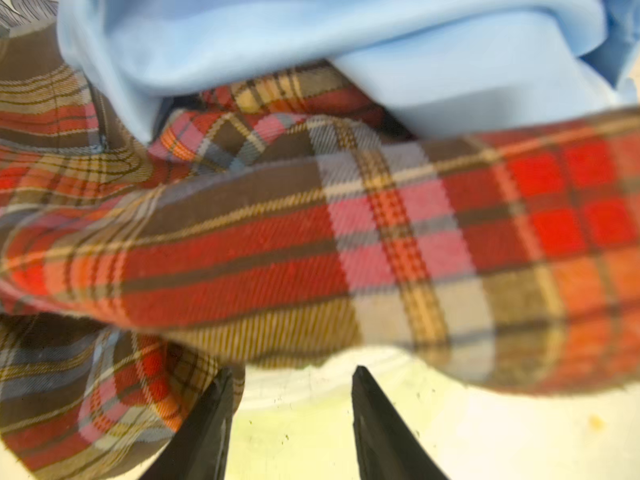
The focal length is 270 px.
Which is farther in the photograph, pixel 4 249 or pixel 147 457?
pixel 147 457

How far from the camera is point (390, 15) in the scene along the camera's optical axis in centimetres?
7.4

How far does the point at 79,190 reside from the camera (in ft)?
0.307

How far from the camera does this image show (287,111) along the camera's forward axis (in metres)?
0.084

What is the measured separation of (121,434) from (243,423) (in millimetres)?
74

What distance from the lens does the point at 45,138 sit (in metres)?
0.105

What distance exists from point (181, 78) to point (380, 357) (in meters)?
0.158

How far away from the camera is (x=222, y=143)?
0.274 feet

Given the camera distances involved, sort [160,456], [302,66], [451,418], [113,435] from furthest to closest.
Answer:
[451,418], [113,435], [302,66], [160,456]

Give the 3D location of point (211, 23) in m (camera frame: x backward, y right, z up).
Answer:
(-0.068, -0.029, 0.055)

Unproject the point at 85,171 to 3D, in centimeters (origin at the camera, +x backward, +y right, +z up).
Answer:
(-10.1, -9.7, 2.6)

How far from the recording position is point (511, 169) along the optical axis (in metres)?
0.050

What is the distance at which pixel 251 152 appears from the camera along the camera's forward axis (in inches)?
3.31

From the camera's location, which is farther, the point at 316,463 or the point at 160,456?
the point at 316,463

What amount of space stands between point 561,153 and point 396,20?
0.176 ft

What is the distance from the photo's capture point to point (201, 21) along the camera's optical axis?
6.8 cm

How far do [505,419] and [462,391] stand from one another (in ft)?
0.073

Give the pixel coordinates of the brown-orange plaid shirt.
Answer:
[293,249]
